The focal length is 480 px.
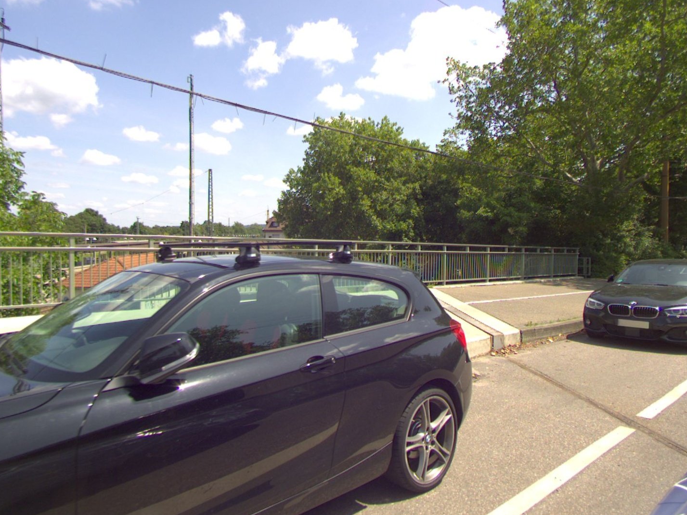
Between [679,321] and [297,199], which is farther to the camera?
[297,199]

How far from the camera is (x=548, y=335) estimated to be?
337 inches

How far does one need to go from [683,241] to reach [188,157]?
152ft

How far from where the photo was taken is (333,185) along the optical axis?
48.1m

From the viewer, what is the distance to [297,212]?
178 ft

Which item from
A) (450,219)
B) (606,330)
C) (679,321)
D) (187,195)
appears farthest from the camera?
(187,195)

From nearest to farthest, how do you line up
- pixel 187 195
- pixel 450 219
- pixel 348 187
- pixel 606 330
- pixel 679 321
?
1. pixel 679 321
2. pixel 606 330
3. pixel 450 219
4. pixel 348 187
5. pixel 187 195

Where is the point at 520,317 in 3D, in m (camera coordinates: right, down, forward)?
(3.22, 1.06, 9.07)

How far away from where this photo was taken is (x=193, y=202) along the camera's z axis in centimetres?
5459

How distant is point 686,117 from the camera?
24099mm

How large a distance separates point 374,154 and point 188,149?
69.8ft

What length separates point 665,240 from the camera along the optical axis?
29562 millimetres

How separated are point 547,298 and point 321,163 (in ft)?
137

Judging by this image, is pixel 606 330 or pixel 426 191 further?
pixel 426 191

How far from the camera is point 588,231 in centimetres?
2395

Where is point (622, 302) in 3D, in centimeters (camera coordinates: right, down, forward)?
(459, 72, 832)

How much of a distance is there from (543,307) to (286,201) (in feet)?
150

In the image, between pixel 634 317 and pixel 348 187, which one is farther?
pixel 348 187

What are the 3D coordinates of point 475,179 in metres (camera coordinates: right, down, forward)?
(6.78, -3.90, 25.30)

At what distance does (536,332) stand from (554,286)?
8995mm

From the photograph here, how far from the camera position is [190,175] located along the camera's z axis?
54.3 metres

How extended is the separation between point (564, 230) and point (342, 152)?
28173mm

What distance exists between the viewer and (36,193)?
1347cm
